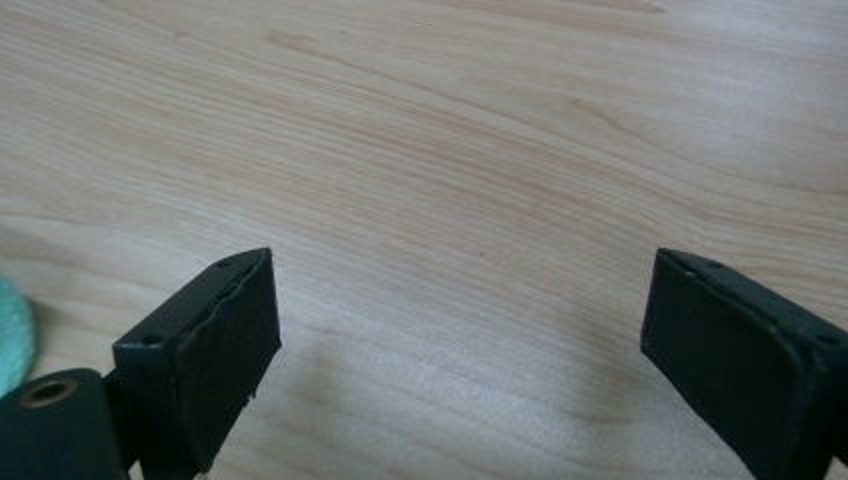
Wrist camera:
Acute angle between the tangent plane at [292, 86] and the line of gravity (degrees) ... 90 deg
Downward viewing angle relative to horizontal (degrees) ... 64 deg
